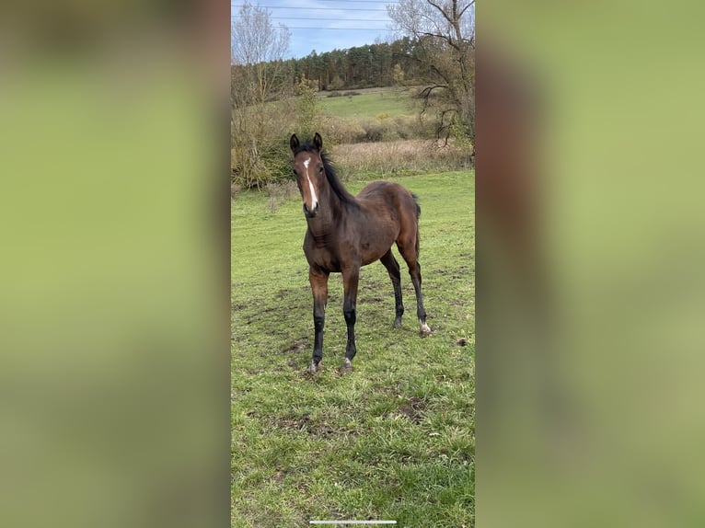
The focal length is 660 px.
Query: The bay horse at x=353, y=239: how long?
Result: Approx. 1.58 m.
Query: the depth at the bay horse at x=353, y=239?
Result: Approx. 4.44 m.
